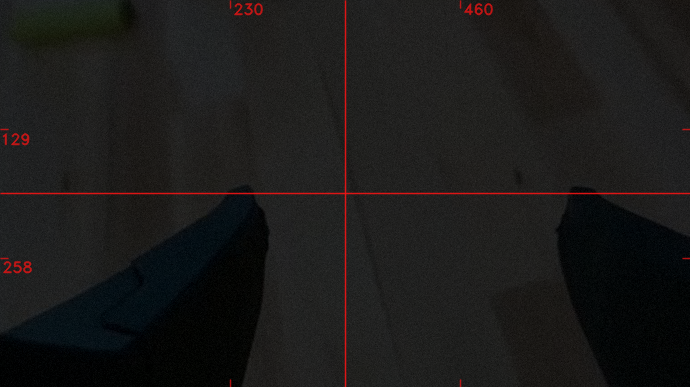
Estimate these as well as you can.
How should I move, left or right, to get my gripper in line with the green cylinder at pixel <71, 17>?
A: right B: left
B
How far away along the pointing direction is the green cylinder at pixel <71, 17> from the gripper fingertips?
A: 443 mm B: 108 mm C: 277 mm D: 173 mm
C
